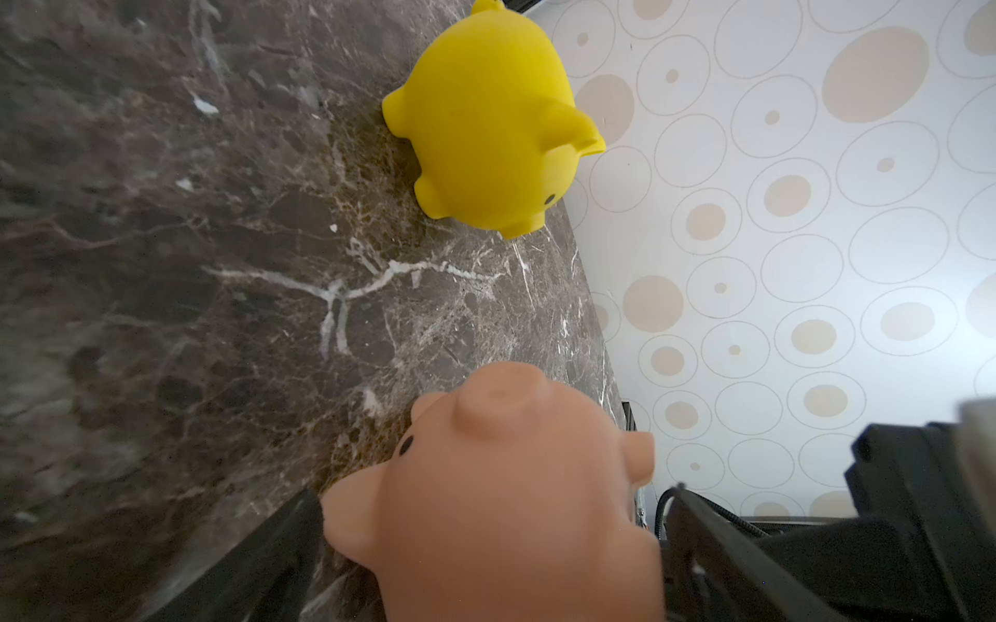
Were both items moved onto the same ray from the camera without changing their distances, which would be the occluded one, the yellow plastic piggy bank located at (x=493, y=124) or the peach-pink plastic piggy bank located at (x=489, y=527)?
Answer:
the yellow plastic piggy bank
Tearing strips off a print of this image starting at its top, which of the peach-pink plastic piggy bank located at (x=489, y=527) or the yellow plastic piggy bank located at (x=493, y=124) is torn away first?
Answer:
the yellow plastic piggy bank
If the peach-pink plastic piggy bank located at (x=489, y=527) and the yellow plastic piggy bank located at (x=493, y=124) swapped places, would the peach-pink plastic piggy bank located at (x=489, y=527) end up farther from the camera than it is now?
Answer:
yes
